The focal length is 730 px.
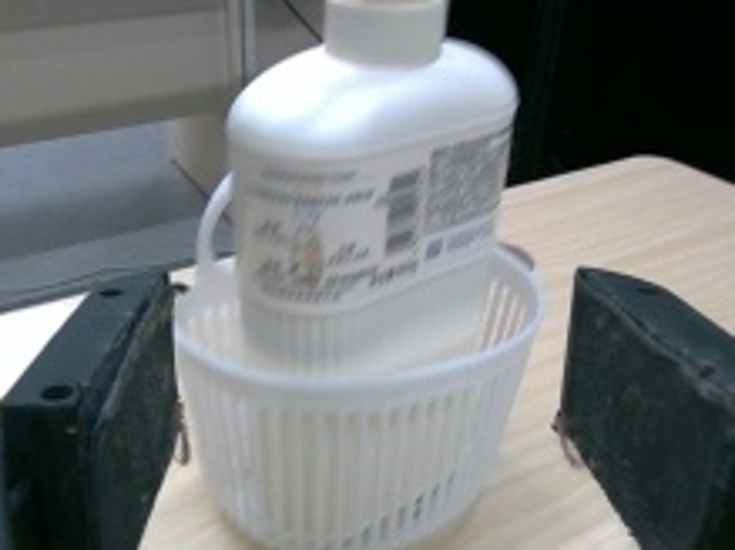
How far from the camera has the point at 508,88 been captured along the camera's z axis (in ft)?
0.76

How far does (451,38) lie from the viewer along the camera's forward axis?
1.45 metres

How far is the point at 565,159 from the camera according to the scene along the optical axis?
1.56 metres

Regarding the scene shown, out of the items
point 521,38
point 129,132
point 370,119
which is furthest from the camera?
point 129,132

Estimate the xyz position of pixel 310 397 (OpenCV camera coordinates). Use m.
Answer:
(-0.019, 0.039, 0.235)

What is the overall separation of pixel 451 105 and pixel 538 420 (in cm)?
19.8

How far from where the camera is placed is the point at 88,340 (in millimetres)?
80

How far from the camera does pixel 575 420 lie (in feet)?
0.35

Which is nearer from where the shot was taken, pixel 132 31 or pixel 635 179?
pixel 635 179

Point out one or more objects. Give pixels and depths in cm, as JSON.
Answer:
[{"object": "white pump bottle", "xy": [367, 159], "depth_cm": 20.4}, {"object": "small white slatted basket", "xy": [354, 434], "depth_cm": 24.5}]

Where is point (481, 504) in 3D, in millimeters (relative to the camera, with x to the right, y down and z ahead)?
(48, 98, 315)

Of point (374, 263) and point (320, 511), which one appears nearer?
point (374, 263)

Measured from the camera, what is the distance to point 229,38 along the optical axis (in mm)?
1614

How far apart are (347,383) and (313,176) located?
0.231ft

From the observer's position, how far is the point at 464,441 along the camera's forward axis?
27.2 centimetres

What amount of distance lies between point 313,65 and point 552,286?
29.4 cm

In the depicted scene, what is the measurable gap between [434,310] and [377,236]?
0.05 meters

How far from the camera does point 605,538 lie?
305mm
